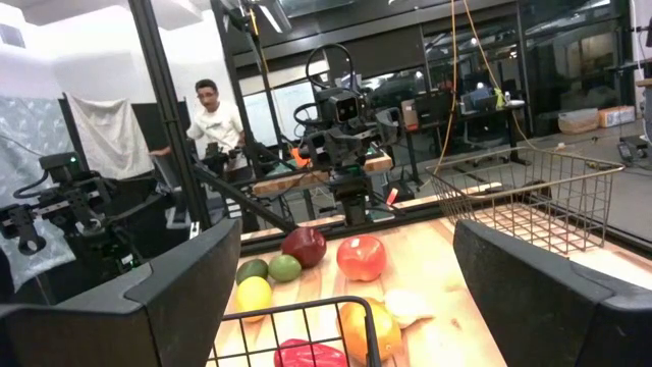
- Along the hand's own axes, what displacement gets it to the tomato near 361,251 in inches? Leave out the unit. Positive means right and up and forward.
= [1.9, -9.3, 14.1]
